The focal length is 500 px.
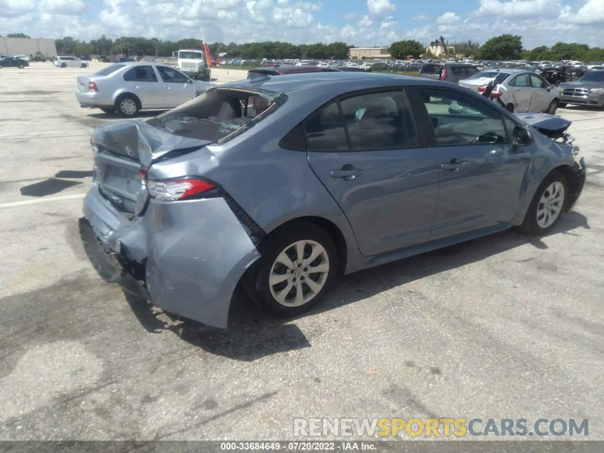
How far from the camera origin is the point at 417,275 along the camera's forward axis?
4406 mm

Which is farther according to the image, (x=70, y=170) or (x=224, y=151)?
(x=70, y=170)

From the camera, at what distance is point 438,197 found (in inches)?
163

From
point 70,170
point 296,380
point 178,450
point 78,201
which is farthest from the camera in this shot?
point 70,170

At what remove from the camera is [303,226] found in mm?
3432

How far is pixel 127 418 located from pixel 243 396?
63cm

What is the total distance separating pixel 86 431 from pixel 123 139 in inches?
76.5

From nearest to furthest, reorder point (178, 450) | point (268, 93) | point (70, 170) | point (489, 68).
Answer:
point (178, 450) < point (268, 93) < point (70, 170) < point (489, 68)

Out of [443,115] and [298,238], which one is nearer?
[298,238]

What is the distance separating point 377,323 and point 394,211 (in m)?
0.90

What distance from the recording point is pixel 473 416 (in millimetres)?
2738

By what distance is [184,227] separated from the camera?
3010 millimetres

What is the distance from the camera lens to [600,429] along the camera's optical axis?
2668 mm

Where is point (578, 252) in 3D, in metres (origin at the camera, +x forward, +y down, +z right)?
(5.06, 0.27, 2.82)

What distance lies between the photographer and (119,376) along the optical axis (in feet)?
9.85

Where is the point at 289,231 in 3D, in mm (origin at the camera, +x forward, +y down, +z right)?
(3357, 35, -82)

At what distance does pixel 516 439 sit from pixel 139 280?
2.35 metres

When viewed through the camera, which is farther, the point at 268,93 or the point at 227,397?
the point at 268,93

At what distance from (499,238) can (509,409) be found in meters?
2.89

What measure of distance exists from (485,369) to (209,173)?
2.12 meters

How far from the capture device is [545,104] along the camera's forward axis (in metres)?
17.2

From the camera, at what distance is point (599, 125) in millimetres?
15195

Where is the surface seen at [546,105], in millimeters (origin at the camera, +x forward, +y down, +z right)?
(17312, -4214, 8553)
